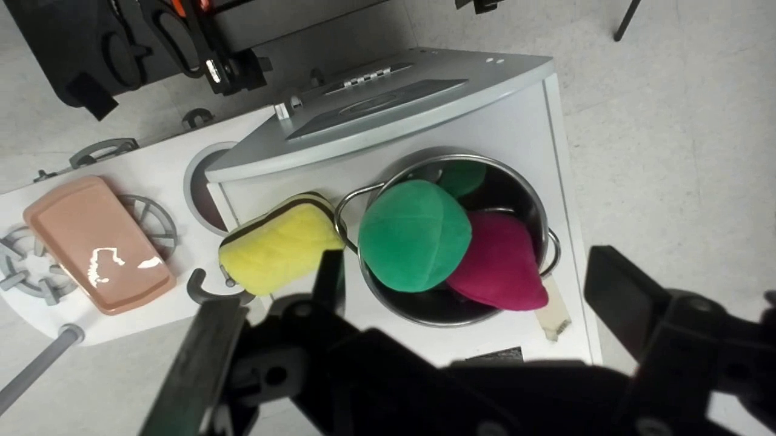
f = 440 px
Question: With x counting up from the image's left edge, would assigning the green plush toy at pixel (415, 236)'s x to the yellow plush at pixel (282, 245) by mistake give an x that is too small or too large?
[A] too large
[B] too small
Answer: [A] too large

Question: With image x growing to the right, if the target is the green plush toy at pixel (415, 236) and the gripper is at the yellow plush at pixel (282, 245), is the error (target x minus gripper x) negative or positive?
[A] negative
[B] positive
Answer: [B] positive

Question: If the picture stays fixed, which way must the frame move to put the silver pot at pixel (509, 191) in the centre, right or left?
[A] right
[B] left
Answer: [A] right

